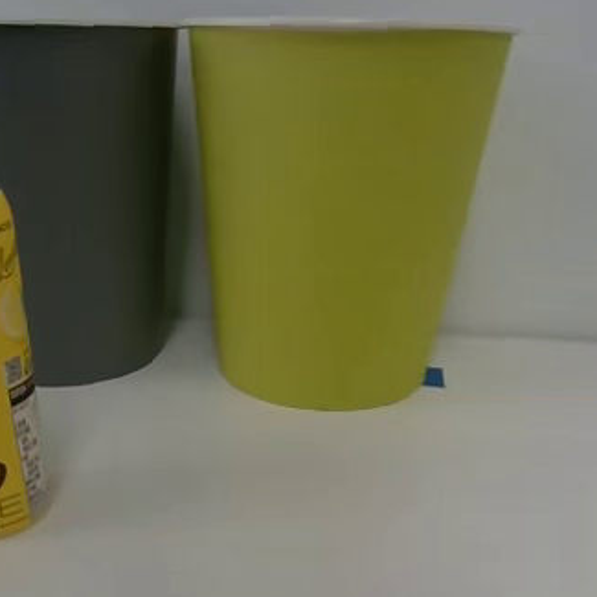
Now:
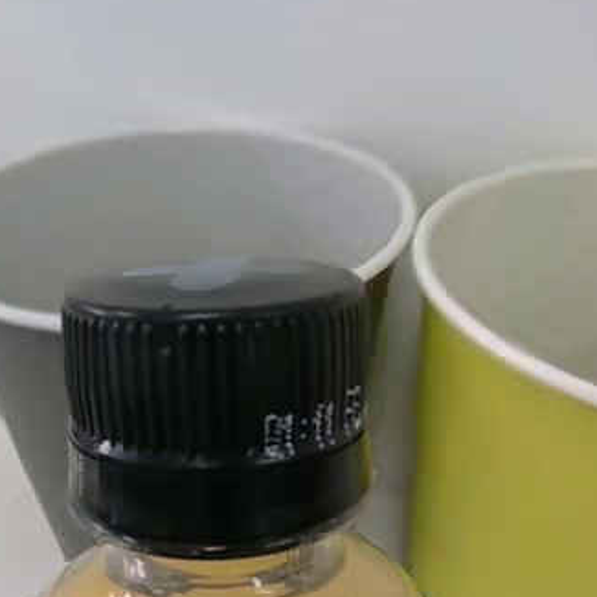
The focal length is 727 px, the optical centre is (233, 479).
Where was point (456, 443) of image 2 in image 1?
[214, 115]
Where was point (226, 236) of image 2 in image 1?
hidden
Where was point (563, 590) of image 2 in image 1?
[284, 188]
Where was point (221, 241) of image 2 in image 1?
hidden
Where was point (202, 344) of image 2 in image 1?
moved
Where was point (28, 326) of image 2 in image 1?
out of view
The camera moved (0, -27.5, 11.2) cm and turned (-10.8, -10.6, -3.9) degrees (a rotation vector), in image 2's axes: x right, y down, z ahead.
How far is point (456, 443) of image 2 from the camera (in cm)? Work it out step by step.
In image 1: (214, 115)
Lens distortion: small
Corrected for the turn = (214, 115) rotated by (10.8, 10.6, 3.9) degrees = (390, -81)
Shift in y = -81 − 443 = -524 px
Pixels from centre = -81 − 479 = -560 px
Depth = (focal length × move down − pixels from centre × move ahead) ÷ shift = (727 × (-27.5) − (-560) × 11.2) ÷ (-524) = (-19992.5 − (-6272)) ÷ (-524) = -13720.5 ÷ (-524) = 26.2 cm
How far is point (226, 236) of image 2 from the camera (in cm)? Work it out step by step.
In image 1: hidden, so can't triangulate
Depth ≈ 39.1 cm
